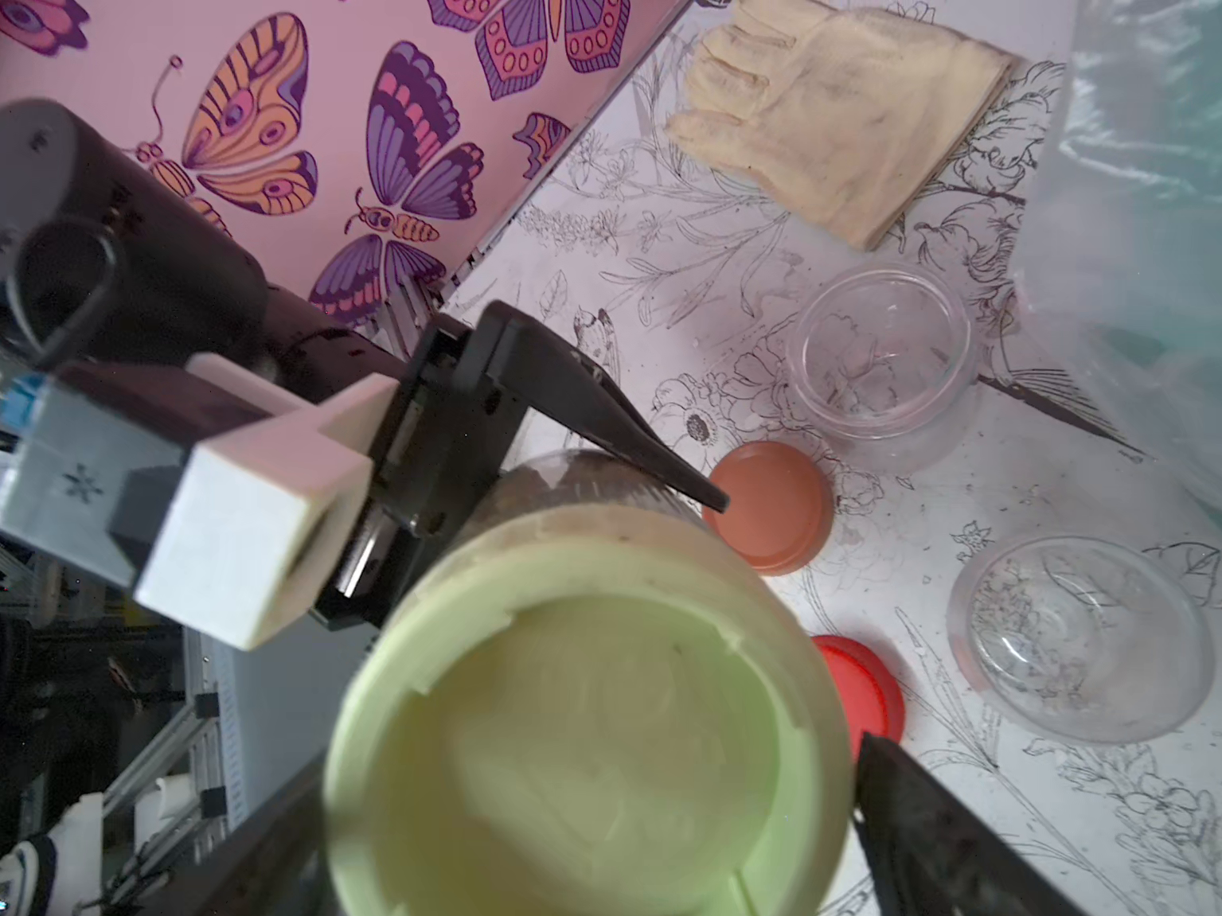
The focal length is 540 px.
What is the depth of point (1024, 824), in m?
0.265
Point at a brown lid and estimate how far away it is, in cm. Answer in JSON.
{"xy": [772, 504], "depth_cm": 34.7}
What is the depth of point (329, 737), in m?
0.566
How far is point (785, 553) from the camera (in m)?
0.337
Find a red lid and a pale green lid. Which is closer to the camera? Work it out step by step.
Red lid: pixel (860, 695), depth: about 28.9 cm
Pale green lid: pixel (590, 769), depth: about 9.0 cm
Compare the depths: 9.0 < 28.9
Closer: pale green lid
